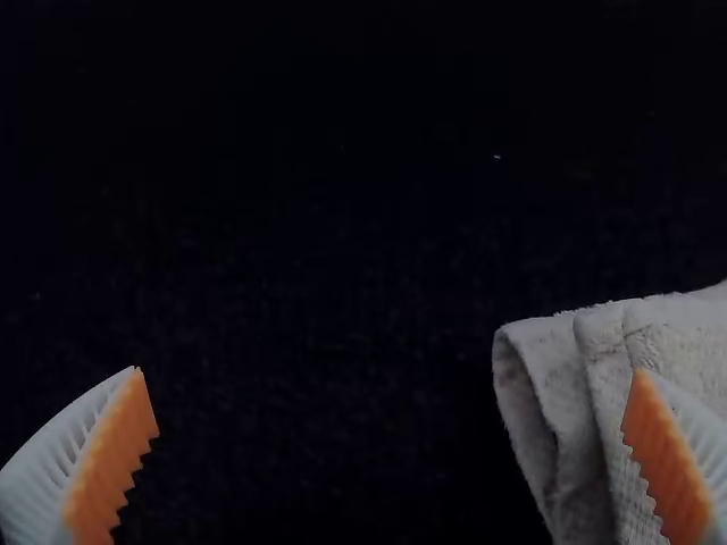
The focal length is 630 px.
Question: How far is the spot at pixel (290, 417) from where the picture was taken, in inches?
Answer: 6.8 in.

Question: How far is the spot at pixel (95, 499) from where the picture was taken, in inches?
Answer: 3.4 in.

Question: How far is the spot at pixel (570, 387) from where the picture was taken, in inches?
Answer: 6.0 in.

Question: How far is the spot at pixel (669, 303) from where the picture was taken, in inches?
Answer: 6.4 in.

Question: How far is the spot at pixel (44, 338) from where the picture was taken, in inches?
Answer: 6.9 in.

